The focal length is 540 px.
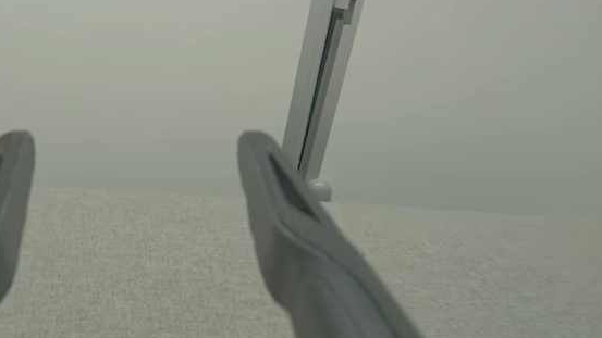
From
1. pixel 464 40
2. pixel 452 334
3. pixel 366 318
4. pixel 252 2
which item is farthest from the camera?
pixel 464 40

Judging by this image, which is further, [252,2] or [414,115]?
[414,115]

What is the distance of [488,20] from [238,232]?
1.697ft

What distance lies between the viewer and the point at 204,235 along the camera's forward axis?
1.310ft

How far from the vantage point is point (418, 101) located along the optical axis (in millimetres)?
802

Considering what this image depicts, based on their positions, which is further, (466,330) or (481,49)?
(481,49)

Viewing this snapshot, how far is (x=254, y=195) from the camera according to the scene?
0.10 metres

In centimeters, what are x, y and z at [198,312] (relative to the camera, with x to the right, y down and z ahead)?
(-6.0, 8.5, 31.9)

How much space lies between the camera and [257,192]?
0.310 ft

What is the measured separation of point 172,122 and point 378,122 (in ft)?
0.95

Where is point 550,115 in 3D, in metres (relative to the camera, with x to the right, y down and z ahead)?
(0.340, -0.079, 0.863)

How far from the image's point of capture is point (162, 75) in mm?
679

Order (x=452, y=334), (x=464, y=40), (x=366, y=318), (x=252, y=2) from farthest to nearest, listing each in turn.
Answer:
(x=464, y=40) > (x=252, y=2) > (x=452, y=334) > (x=366, y=318)

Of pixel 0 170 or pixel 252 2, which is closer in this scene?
pixel 0 170

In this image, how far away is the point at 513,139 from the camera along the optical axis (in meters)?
0.87

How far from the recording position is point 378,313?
0.245 feet

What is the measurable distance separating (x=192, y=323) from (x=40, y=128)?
0.48 meters

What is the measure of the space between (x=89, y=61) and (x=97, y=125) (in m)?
0.09

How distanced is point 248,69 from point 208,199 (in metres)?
0.30

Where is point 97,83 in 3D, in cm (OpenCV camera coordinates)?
(-26.3, -11.1, 66.0)

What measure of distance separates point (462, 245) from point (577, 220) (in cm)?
17.4

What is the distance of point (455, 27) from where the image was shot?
2.502ft

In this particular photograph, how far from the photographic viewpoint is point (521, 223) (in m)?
0.55
